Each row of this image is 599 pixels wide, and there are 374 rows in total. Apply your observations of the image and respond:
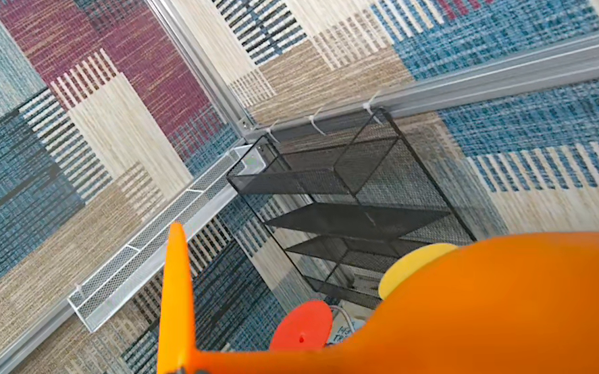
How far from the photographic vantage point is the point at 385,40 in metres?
0.67

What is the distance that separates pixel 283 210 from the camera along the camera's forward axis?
3.549 feet

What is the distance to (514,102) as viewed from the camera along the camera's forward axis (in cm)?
63.5

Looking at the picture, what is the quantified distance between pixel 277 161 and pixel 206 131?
0.17 meters

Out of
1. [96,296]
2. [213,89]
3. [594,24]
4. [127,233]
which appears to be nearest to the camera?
[594,24]

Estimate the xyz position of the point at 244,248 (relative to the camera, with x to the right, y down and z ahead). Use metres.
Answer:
(-0.126, 0.124, 1.020)

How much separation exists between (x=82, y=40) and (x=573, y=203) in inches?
32.27

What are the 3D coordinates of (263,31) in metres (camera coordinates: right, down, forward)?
(-0.064, -0.256, 0.789)

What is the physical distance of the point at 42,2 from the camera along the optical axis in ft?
2.51

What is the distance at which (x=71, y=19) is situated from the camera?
2.625 ft

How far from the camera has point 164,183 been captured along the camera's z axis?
0.91m

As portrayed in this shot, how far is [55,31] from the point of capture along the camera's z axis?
78.0 centimetres

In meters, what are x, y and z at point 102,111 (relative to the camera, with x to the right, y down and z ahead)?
(-0.389, -0.139, 0.835)

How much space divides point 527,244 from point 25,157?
810mm

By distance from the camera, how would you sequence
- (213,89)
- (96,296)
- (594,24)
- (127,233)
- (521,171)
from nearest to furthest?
(594,24)
(521,171)
(96,296)
(127,233)
(213,89)

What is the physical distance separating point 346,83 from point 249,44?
0.651 feet

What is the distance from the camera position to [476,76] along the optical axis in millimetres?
557

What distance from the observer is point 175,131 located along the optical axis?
3.059 feet

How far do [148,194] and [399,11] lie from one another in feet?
1.83

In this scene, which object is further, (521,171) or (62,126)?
(62,126)

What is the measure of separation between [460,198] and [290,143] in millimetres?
286

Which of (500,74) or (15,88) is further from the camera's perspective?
(15,88)

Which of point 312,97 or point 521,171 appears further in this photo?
point 312,97
